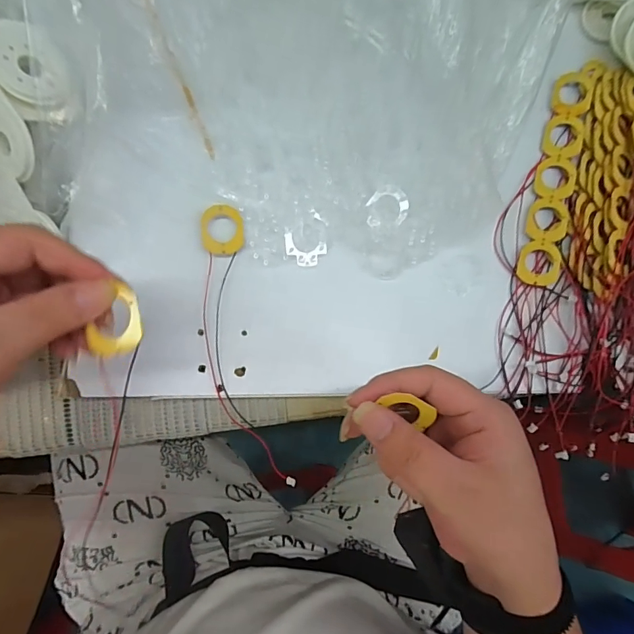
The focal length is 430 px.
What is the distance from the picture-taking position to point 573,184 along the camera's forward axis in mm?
379

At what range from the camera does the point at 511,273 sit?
0.369 m

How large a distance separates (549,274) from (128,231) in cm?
33.7

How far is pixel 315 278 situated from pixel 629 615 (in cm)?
113.3

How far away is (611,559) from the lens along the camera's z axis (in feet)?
2.594

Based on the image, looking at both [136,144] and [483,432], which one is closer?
[483,432]

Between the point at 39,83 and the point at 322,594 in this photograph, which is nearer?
the point at 39,83

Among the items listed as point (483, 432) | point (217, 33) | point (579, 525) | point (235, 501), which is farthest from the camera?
point (579, 525)

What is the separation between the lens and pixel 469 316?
36.2cm

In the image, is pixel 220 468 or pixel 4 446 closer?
pixel 4 446

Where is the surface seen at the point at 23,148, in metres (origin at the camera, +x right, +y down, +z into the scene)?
(-0.197, -0.111, 0.300)

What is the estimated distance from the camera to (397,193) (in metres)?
0.350

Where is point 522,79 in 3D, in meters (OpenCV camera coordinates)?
(0.158, -0.180, 0.353)

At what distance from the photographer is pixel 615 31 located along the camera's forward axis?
39.9cm

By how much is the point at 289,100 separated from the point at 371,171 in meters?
0.084

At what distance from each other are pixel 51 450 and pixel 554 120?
50.2 centimetres

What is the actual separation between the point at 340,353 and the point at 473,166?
18.1 centimetres

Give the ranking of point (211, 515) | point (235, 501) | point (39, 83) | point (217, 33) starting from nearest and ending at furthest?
point (39, 83)
point (217, 33)
point (211, 515)
point (235, 501)

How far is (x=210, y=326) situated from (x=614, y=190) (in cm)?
35.4

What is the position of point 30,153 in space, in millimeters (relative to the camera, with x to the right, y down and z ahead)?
(-193, -108, 301)

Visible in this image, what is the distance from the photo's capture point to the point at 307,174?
350 millimetres

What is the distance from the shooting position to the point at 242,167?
350 mm

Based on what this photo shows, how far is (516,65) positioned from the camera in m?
0.348
